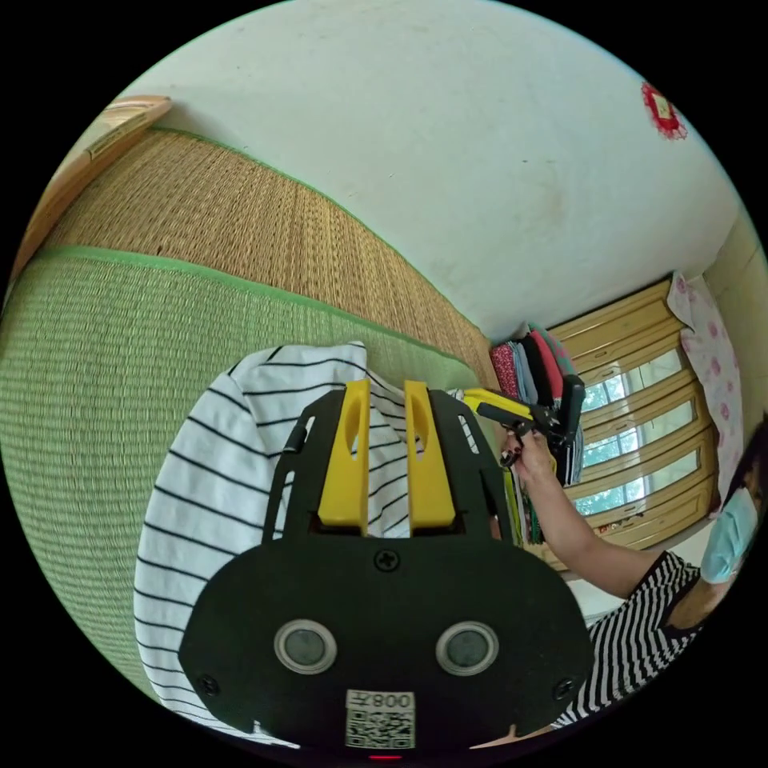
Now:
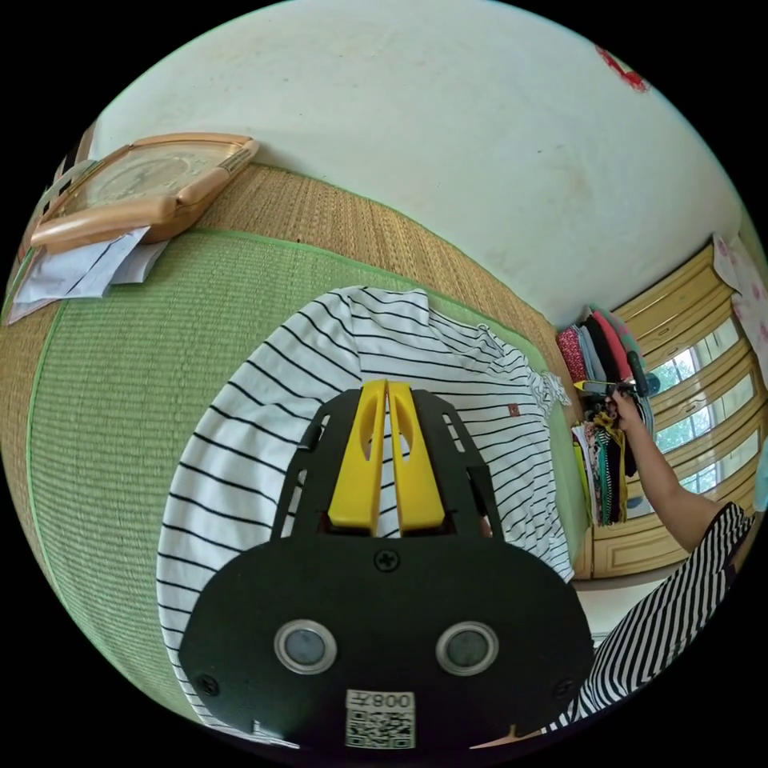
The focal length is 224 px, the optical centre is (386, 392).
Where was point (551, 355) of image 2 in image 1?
[485, 373]
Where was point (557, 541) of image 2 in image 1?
hidden
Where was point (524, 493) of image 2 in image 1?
hidden
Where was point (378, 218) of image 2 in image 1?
[303, 207]
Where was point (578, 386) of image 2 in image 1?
[509, 405]
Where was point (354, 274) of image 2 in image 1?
[236, 306]
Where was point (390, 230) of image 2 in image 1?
[316, 226]
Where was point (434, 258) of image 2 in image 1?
[369, 268]
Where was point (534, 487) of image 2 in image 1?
hidden
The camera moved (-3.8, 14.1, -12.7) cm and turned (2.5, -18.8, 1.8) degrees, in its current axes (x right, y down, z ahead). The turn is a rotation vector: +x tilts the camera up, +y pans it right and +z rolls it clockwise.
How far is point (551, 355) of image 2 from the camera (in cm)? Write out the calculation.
In image 1: (485, 373)
Lens distortion: too large to triangulate
Estimated depth ≈ 109.6 cm
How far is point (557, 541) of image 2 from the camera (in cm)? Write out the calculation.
In image 1: hidden, so can't triangulate
Estimated depth ≈ 46.5 cm
